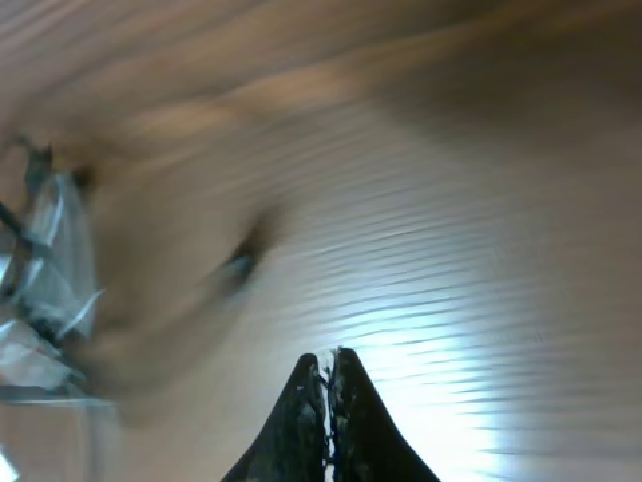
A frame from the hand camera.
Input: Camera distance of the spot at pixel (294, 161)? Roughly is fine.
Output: 0.19 meters, roughly.
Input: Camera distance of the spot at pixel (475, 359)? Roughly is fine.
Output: 0.18 meters, roughly.
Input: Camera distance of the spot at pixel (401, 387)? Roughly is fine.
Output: 0.20 meters, roughly.
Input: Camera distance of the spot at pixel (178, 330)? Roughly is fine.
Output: 0.23 meters, roughly.
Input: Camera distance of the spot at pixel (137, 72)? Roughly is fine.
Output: 0.20 meters, roughly.
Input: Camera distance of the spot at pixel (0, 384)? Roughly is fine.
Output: 0.28 meters, roughly.
